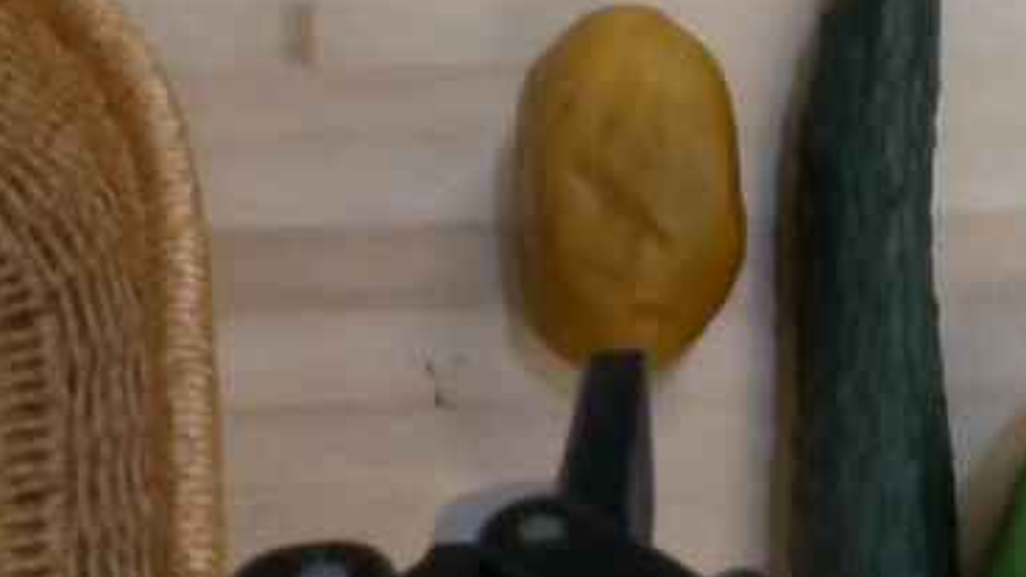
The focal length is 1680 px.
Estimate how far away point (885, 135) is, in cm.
42.3
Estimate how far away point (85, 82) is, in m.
0.392
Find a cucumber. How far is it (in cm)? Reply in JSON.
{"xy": [874, 480], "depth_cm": 37.6}
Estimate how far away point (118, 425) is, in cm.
39.8
